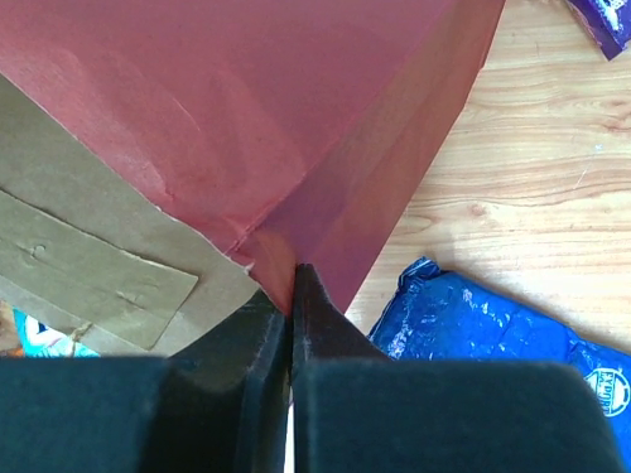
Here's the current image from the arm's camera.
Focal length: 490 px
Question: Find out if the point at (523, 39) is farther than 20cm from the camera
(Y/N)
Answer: Y

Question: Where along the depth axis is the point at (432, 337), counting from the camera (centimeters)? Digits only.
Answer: 31.3

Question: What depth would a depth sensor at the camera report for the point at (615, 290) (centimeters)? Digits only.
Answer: 30.8

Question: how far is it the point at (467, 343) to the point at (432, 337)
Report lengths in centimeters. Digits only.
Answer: 2.2

